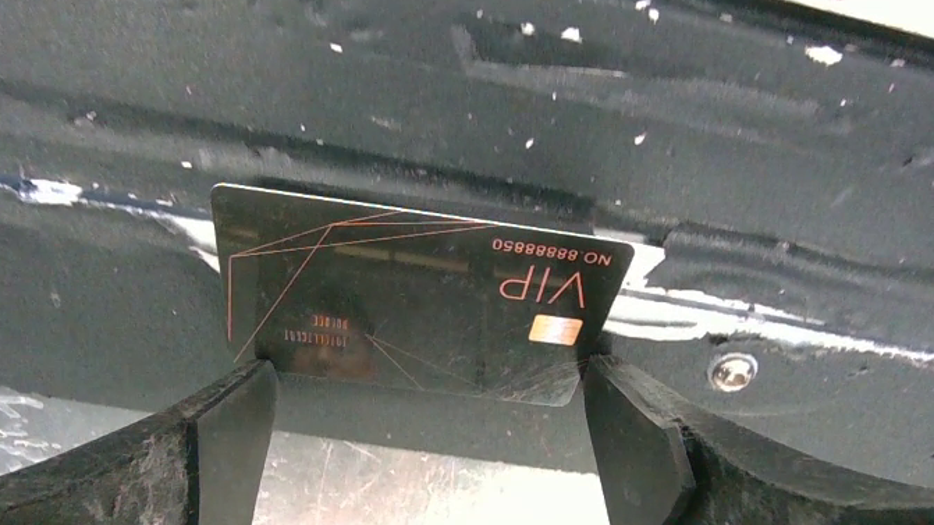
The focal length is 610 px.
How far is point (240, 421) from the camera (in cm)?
12.1
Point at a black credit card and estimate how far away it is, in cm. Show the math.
Pixel: (391, 297)
Opposite edges: (223, 273), (602, 327)
Size in pixels = sqrt((602 - 223)**2 + (327 - 273)**2) = 383 px
Real size ~ 8.6 cm
Depth = focal length * real size / size in pixels = 610 * 8.6 / 383 = 13.7 cm
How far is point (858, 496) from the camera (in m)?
0.063
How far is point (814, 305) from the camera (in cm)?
14.3
